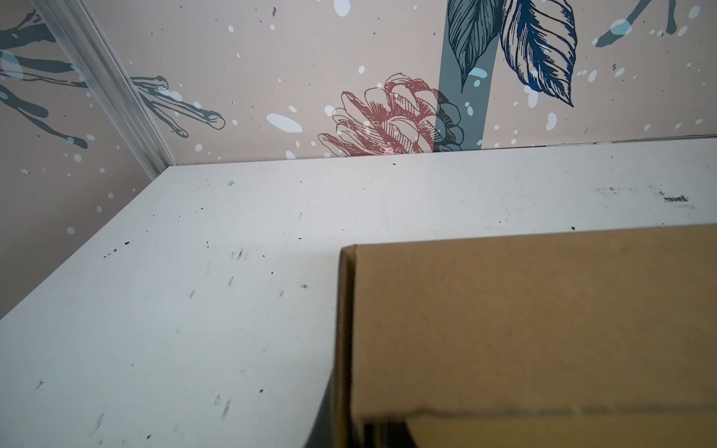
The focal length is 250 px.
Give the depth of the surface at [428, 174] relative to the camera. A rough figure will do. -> 40 cm
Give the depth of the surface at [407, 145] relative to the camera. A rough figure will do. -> 48 cm
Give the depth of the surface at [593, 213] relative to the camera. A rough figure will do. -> 31 cm
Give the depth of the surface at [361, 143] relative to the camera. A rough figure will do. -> 49 cm
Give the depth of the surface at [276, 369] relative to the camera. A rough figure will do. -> 21 cm
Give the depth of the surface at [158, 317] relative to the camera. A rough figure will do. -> 25 cm
